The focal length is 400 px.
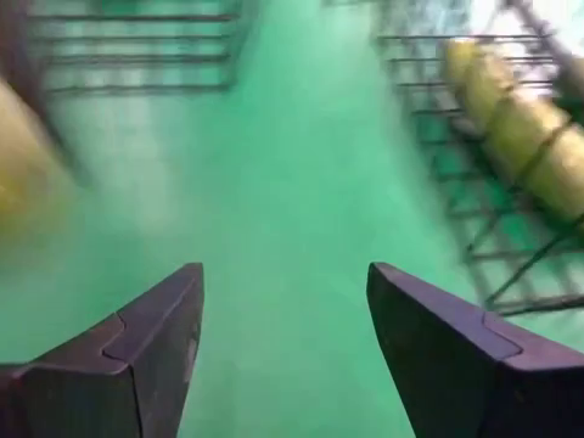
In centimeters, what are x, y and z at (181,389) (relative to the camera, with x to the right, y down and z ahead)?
(-2.4, 3.7, 8.3)

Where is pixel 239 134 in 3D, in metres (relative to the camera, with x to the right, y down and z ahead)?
(-0.037, -0.059, 0.272)

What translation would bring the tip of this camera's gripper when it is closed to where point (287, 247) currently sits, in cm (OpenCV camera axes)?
(-0.4, -0.2, 12.1)

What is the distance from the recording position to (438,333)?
0.08 m

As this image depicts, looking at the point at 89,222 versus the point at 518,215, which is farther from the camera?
the point at 518,215

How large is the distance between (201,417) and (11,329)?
106mm

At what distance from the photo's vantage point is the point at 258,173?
25.6cm

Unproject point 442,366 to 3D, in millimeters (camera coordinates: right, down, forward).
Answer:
(28, 28, 76)

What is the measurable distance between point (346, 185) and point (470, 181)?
8.6 centimetres

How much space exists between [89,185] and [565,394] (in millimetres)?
247

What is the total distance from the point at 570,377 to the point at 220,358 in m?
0.17

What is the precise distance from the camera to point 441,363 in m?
0.08

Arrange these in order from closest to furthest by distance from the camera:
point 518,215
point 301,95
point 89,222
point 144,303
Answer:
point 144,303, point 89,222, point 518,215, point 301,95

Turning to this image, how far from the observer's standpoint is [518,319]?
0.23 meters

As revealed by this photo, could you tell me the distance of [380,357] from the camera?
205 millimetres

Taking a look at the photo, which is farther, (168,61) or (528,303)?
(168,61)

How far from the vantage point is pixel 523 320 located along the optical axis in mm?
226

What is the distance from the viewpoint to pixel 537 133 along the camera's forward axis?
0.829ft

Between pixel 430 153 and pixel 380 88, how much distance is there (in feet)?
0.24

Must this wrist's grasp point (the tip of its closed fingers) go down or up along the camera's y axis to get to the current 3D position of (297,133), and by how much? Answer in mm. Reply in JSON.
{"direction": "up", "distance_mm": 79}

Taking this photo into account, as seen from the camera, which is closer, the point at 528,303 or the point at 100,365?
the point at 100,365

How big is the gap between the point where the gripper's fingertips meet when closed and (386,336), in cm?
2.6

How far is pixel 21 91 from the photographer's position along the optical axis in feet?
0.29

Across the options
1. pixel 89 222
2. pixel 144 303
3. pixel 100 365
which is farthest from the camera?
pixel 89 222

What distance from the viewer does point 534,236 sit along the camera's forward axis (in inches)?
10.10

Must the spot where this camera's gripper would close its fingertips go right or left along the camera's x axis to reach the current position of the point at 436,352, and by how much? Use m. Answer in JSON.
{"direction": "right", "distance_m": 0.026}

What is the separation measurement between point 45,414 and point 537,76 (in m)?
0.41
